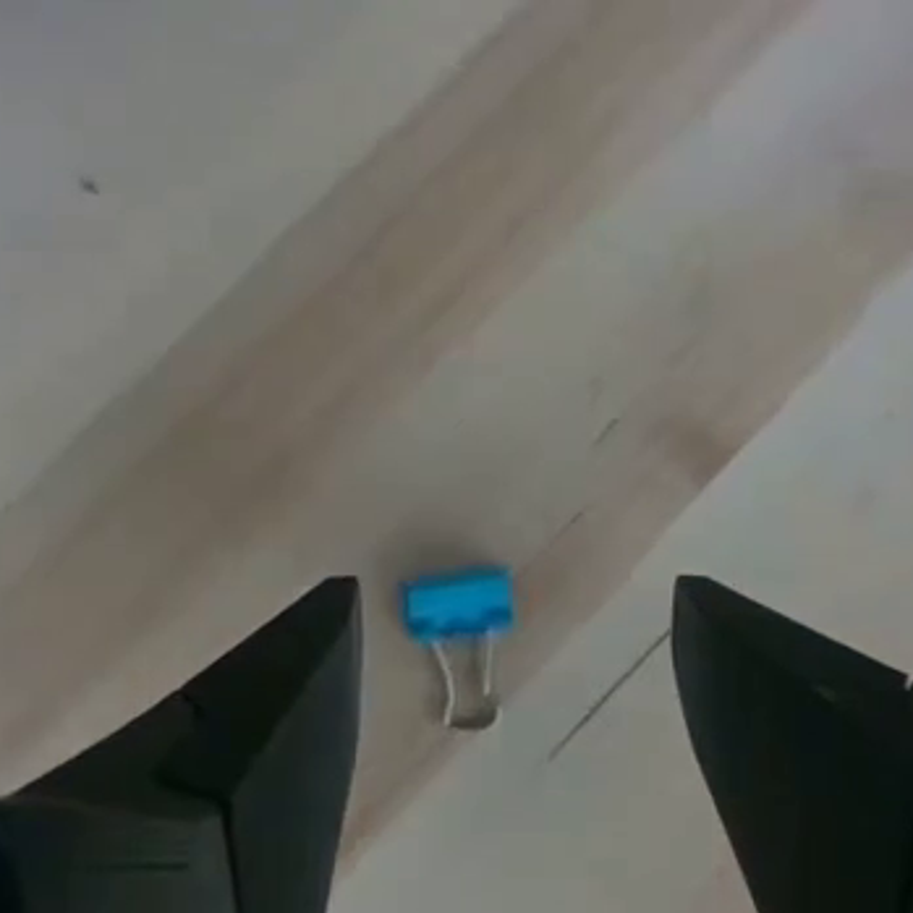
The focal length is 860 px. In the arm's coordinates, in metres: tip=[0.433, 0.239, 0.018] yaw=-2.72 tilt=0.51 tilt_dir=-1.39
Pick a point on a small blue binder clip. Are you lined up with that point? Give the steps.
Small blue binder clip: at (456, 602)
Spot straight below the gripper: (506, 609)
Error right in the picture ~ -0.008 m
Error up in the picture ~ 0.000 m
Picture right, in the arm's axes = (cos(yaw), sin(yaw)) = (cos(-2.72), sin(-2.72)) = (-0.912, -0.409)
Picture up, in the arm's axes = (-sin(yaw), cos(yaw)) = (0.409, -0.912)
Move = error right * picture right + error up * picture up = -0.008 * (-0.912, -0.409) + 0.000 * (0.409, -0.912) = (0.007, 0.003) m
Goal = tip + move = (0.433, 0.239) + (0.007, 0.003) = (0.440, 0.242) m
Distance to move = sqrt(0.007**2 + 0.003**2) = 0.008 m
Lined up (within 0.02 m)? 0.008 < 0.02, so yes
